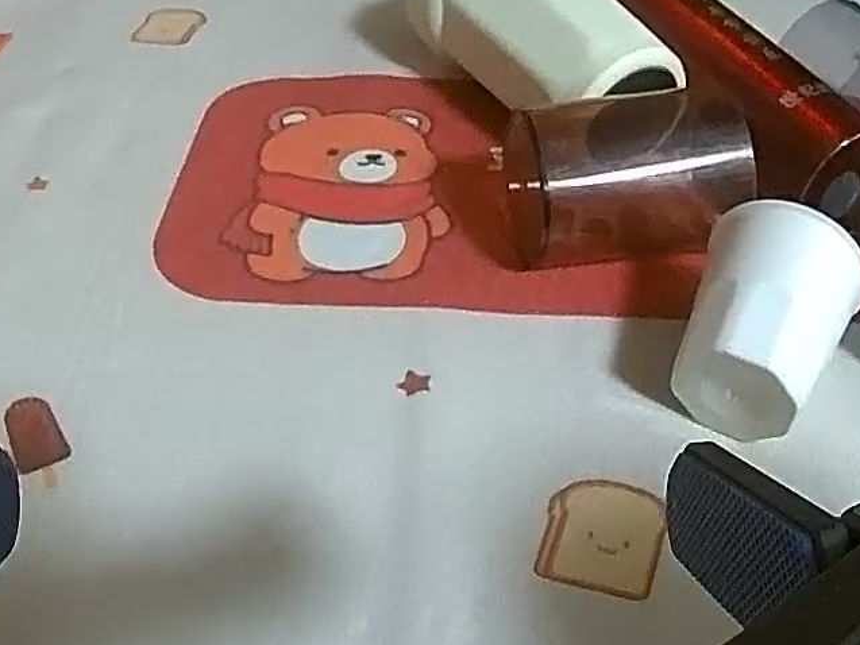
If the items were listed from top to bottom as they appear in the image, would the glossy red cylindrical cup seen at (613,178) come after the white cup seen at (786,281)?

No.

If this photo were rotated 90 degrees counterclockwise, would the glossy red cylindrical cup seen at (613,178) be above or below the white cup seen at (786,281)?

Below.

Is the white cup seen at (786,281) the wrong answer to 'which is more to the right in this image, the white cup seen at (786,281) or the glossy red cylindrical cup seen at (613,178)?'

No.

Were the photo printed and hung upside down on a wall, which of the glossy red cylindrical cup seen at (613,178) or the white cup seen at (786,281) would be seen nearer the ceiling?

The white cup.

